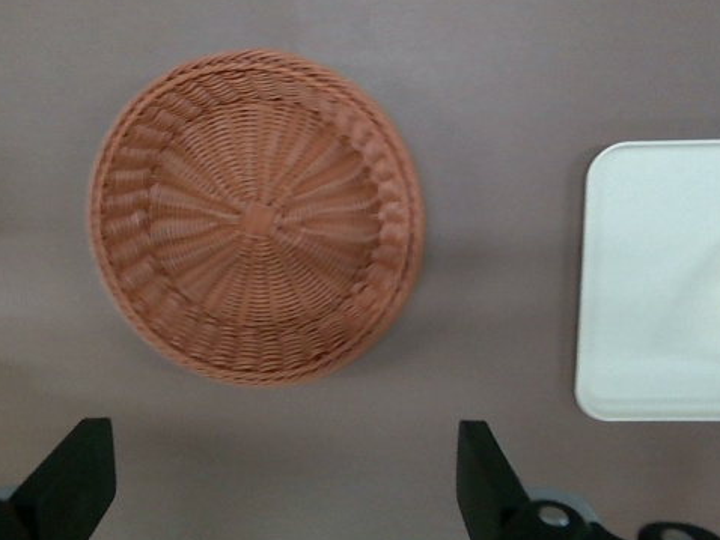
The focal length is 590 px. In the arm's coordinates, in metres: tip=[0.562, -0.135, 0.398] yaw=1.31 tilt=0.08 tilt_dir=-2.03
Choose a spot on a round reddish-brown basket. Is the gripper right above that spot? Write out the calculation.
Round reddish-brown basket: at (258, 211)
Where the gripper would land: (352, 235)
Gap right in the image ≈ -0.086 m
Gap up in the image ≈ 0.024 m
Image right, in the arm's axes = (cos(yaw), sin(yaw)) = (cos(1.31), sin(1.31)) = (0.258, 0.966)
Image up, in the arm's axes = (-sin(yaw), cos(yaw)) = (-0.966, 0.258)
Move = gap right × image right + gap up × image up = -0.086 × (0.258, 0.966) + 0.024 × (-0.966, 0.258) = (-0.045, -0.077) m
Goal = tip + move = (0.562, -0.135) + (-0.045, -0.077) = (0.517, -0.212) m
Length of the move = √((-0.045)² + (-0.077)²) = 0.089 m
Lined up (within 0.02 m)? 0.089 ≥ 0.02, so no
